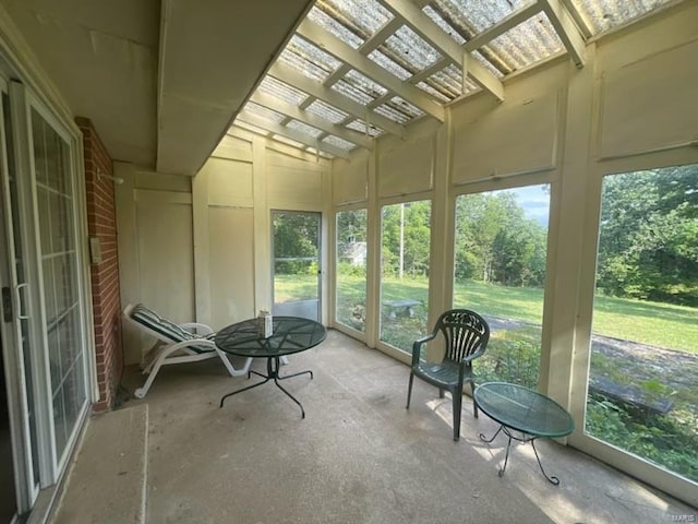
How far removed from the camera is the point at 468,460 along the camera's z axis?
201 centimetres

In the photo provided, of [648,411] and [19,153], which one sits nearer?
[19,153]

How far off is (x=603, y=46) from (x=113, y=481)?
3768 mm

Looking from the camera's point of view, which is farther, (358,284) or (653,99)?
(358,284)

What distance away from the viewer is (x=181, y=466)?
1.92 metres

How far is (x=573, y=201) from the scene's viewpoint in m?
2.07

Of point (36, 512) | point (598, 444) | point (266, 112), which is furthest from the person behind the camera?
point (266, 112)

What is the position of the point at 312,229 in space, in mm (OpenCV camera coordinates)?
(-568, -501, 4727)

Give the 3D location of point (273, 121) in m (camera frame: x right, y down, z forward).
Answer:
(-0.90, -1.66, 3.59)

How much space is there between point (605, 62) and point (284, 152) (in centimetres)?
353

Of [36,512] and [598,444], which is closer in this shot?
[36,512]

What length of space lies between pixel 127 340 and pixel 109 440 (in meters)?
1.96

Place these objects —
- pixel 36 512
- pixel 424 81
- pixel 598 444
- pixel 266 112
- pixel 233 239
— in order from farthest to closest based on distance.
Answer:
1. pixel 233 239
2. pixel 266 112
3. pixel 424 81
4. pixel 598 444
5. pixel 36 512

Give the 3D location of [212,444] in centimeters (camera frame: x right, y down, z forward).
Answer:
(-96, 128, 213)

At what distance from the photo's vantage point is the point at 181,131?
85.5 inches

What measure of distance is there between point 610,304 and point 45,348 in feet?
10.7

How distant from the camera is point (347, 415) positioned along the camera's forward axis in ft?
8.16

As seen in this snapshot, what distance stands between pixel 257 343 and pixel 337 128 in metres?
2.47

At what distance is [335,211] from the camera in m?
4.69

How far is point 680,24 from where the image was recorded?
162 cm

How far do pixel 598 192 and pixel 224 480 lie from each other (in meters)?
2.95

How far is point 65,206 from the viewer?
2035mm

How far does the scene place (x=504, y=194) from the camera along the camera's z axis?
2531mm
